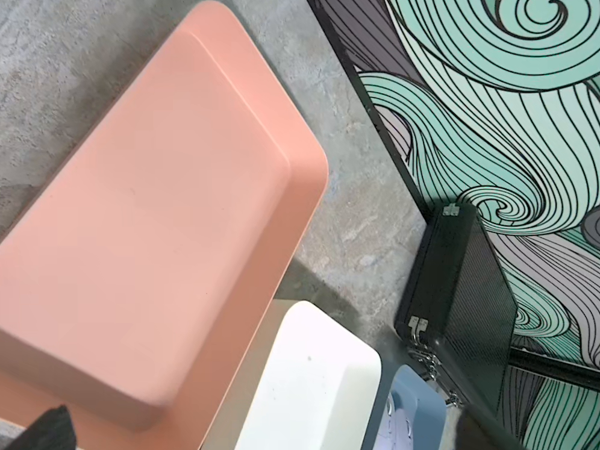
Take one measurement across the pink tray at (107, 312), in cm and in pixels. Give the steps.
Physical span ≈ 18.3 cm
Edges: (49, 182), (274, 292)
Span in the image = √((274 − 49)² + (292 − 182)²) = 250 px
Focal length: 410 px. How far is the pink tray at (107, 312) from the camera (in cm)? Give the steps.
Depth = focal length × physical span / span in the image = 410 × 18.3 / 250 = 30.0 cm
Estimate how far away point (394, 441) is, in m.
0.487
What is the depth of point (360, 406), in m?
0.440
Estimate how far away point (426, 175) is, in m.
0.600
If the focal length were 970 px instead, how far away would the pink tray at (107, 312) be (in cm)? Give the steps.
Depth = focal length × physical span / span in the image = 970 × 18.3 / 250 = 71.0 cm
